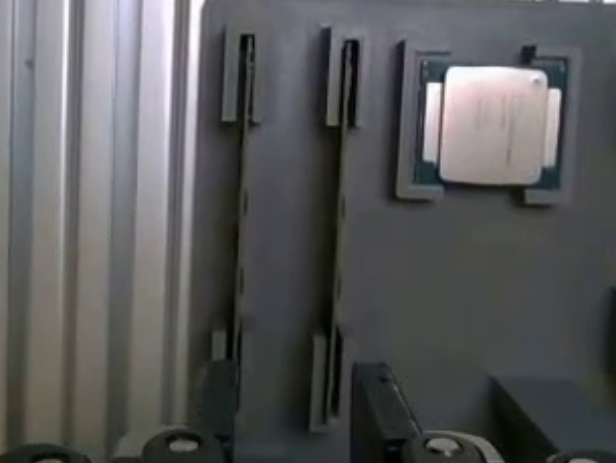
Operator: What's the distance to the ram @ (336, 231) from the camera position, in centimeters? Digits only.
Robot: 30.4
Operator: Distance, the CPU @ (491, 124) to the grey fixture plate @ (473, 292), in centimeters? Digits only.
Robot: 6.6
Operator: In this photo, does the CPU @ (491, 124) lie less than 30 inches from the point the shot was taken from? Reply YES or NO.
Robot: YES
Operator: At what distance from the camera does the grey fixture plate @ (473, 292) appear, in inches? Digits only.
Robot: 12.3
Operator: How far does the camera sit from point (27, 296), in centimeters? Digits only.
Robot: 30.3
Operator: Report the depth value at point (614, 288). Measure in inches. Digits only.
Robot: 12.6
